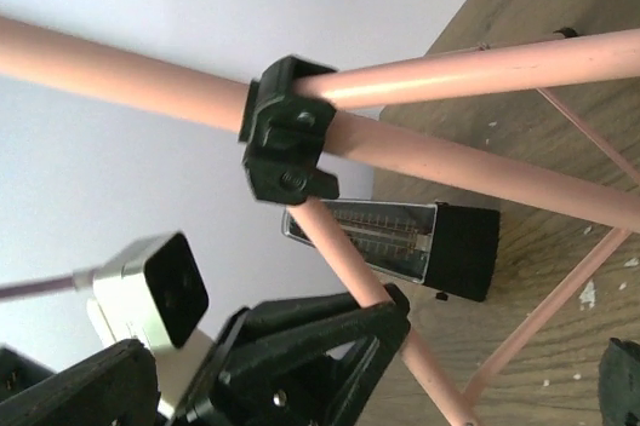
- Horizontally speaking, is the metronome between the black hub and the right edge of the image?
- yes
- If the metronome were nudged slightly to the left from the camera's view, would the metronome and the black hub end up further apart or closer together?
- closer together
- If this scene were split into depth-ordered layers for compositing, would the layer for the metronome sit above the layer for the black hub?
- no
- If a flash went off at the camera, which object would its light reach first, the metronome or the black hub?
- the black hub
